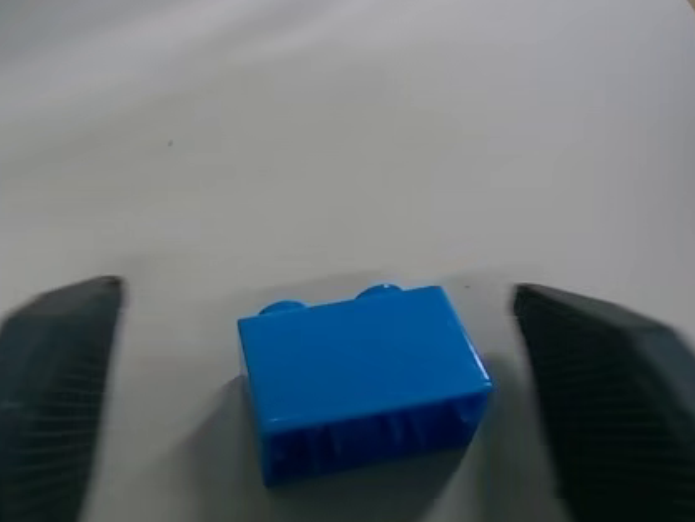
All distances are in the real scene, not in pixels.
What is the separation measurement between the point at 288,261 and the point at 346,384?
4.1cm

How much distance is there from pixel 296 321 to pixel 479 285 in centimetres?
4.1

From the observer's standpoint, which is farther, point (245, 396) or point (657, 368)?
point (245, 396)

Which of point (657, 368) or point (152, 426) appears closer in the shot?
point (657, 368)

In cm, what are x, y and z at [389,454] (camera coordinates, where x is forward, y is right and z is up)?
(9.9, 0.6, -2.9)

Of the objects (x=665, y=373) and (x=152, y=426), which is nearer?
(x=665, y=373)

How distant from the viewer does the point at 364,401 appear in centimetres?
9.1

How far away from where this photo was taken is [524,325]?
110mm

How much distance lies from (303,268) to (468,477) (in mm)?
49

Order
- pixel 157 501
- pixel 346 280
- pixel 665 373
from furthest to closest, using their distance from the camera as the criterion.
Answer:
pixel 346 280, pixel 157 501, pixel 665 373

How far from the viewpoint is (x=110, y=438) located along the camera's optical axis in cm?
10.0

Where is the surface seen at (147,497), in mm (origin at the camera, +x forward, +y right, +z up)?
(94, -30, -35)

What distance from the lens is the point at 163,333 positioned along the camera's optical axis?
0.114m

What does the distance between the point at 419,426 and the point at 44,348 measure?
5.3 centimetres

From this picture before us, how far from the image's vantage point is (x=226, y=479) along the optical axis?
0.098 meters

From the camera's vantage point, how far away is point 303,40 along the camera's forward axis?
7.33 inches

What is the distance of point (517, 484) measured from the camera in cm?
9.9

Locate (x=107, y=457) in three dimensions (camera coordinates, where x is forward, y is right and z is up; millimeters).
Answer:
(97, -37, -30)

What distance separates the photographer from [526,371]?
113 mm

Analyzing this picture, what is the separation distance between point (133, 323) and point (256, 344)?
0.031m

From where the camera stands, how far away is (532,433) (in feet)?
0.345

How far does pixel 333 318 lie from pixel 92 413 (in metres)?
0.038

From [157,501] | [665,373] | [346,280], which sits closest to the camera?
[665,373]
